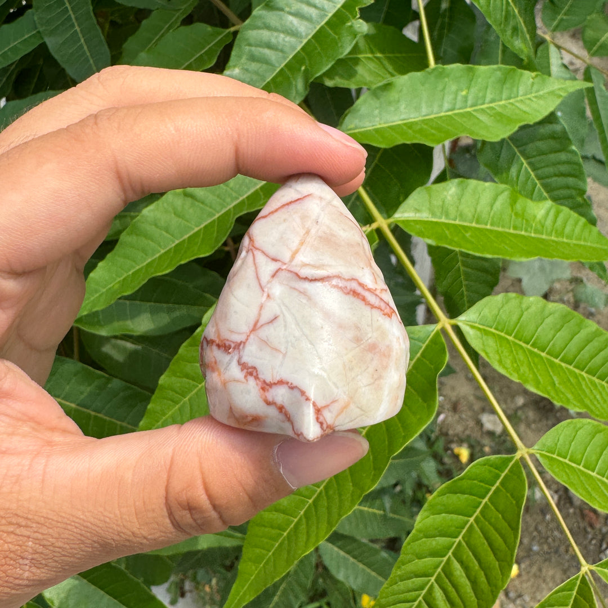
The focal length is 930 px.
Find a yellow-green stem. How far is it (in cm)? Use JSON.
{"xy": [470, 362], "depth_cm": 23.5}
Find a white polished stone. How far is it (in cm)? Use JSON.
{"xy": [304, 325], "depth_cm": 19.5}
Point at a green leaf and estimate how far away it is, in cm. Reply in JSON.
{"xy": [454, 104], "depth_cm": 23.8}
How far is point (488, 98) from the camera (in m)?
0.237
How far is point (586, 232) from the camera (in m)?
0.228
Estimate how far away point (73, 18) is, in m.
0.271
